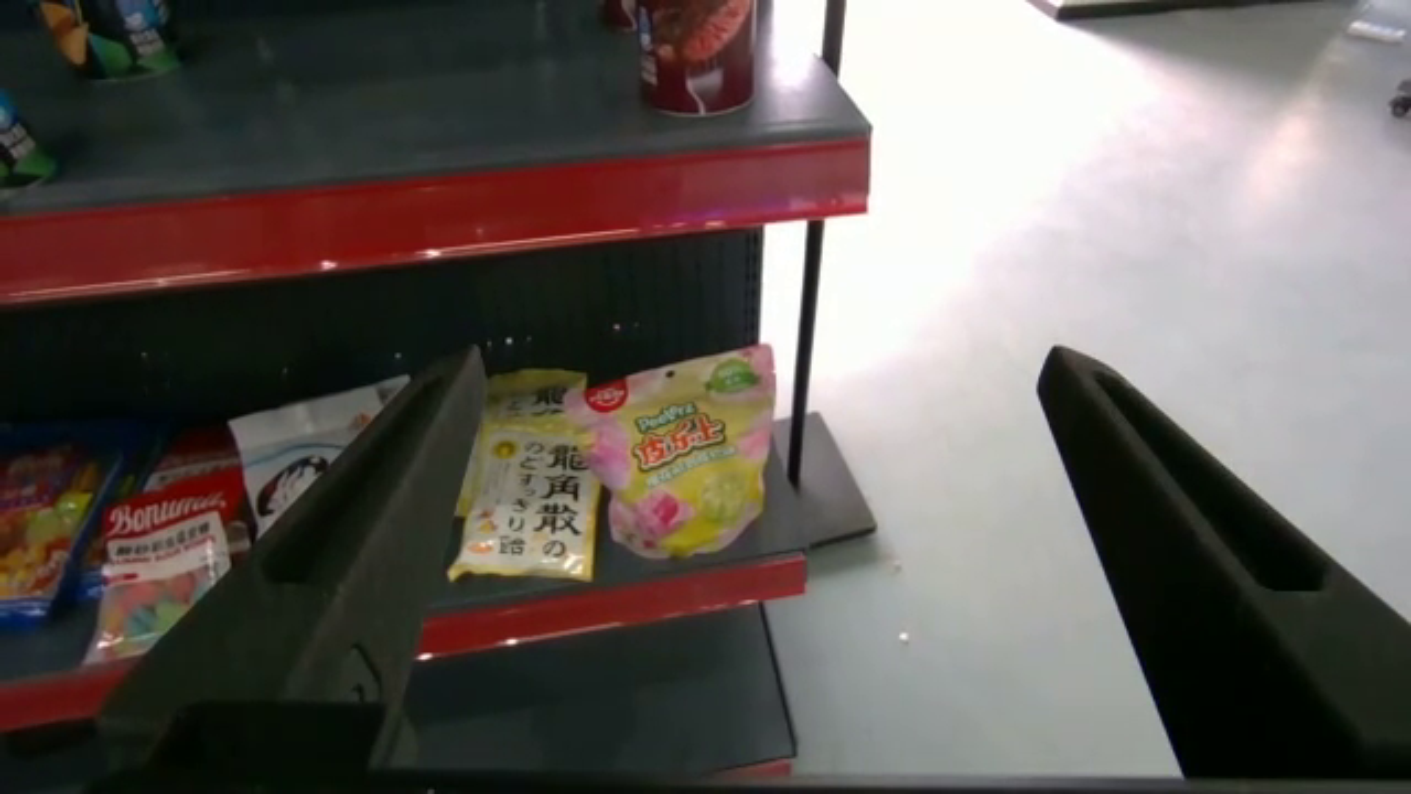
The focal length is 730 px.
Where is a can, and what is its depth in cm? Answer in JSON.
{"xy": [693, 31], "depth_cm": 36.7}
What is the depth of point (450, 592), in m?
0.663
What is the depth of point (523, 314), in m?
0.818
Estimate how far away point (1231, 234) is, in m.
1.981
